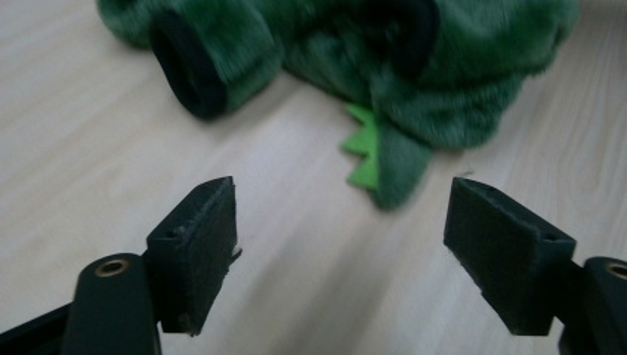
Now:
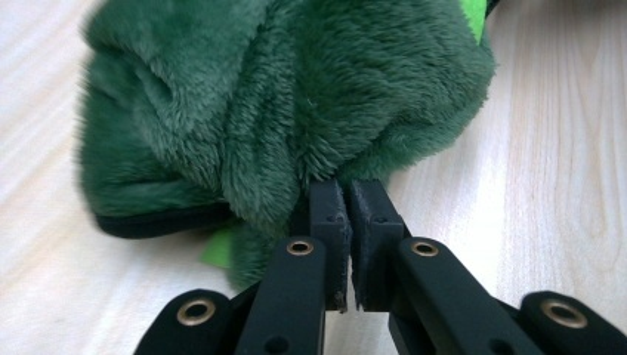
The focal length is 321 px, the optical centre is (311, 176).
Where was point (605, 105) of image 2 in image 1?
out of view
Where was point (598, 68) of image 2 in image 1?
out of view
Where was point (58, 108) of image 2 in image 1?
hidden
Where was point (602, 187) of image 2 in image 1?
[604, 158]
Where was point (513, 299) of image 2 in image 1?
hidden
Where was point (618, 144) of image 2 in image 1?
out of view
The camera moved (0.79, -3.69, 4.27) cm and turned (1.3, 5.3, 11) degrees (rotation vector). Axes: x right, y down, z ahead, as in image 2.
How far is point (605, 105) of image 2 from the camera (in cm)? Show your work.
Match in image 1: out of view, so can't triangulate
Depth: about 15.8 cm
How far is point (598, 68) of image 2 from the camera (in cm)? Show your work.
Match in image 1: out of view, so can't triangulate
Depth: about 17.1 cm
